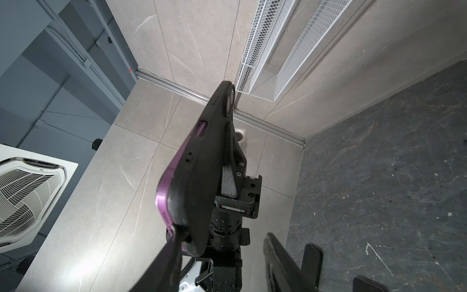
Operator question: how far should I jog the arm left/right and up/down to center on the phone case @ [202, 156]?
Left: 13 millimetres / up: 33 millimetres.
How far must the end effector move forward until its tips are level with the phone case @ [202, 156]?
33 millimetres.
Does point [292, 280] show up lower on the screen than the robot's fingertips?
Yes.
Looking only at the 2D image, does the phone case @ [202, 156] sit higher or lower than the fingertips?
Higher.
